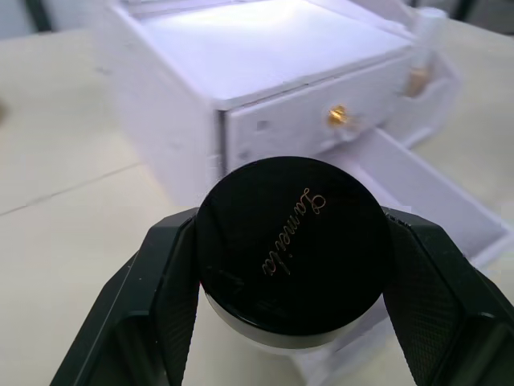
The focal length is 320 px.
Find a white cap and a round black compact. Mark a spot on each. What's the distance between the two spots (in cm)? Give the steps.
White cap: pixel (430, 19), depth: about 26.3 cm
Round black compact: pixel (295, 248), depth: about 7.6 cm
Difference across the image: about 20.8 cm
Depth difference = 26.3 - 7.6 = 18.7 cm
Straight-line distance = sqrt(difference across the image^2 + depth difference^2) = sqrt(20.8^2 + 18.7^2) = 28.0 cm
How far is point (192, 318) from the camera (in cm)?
7.9
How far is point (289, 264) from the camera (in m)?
0.074
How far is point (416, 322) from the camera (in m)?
0.069
